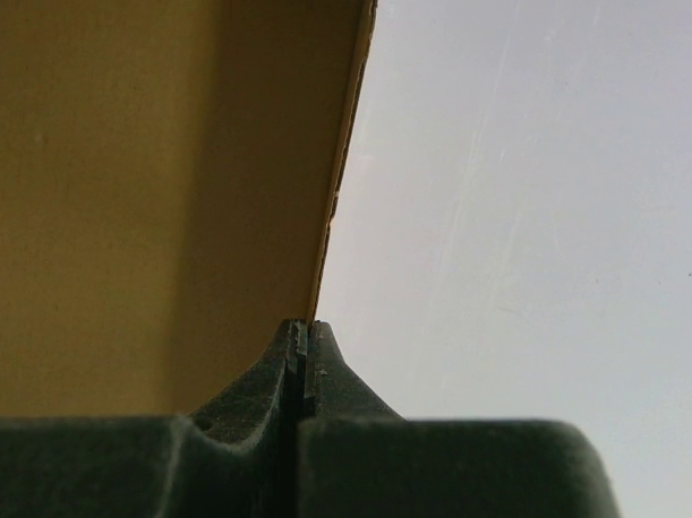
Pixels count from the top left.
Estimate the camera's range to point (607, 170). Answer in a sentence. That's 547 mm.
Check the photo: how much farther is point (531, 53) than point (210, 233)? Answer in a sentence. The gap is 366 mm.
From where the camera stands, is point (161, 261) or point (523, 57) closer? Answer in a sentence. That would be point (161, 261).
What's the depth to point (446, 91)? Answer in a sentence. The camera is 554 mm from point (446, 91).
